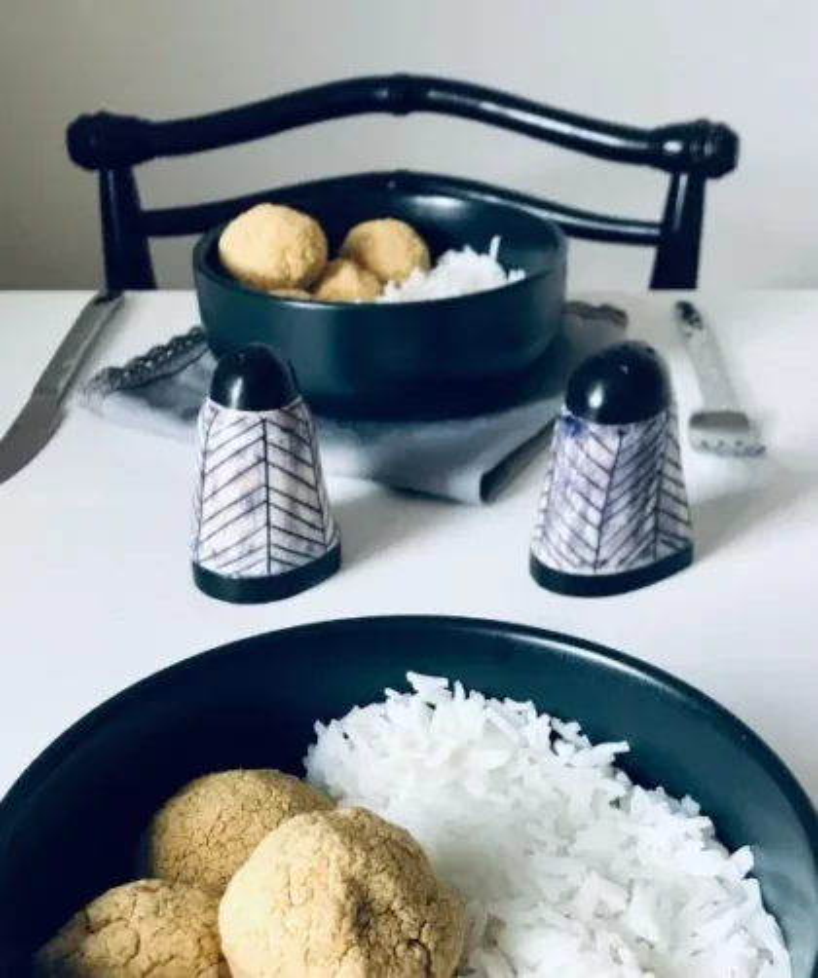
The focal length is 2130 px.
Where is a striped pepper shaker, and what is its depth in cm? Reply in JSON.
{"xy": [260, 486], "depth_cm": 77.3}
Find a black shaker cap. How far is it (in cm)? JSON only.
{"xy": [620, 384], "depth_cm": 75.6}
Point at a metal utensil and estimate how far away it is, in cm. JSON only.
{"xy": [715, 392], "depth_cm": 93.4}
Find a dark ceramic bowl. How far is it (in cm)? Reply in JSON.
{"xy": [404, 334], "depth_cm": 85.9}
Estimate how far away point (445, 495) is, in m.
0.85
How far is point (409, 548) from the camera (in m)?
0.82
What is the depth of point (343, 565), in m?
0.81
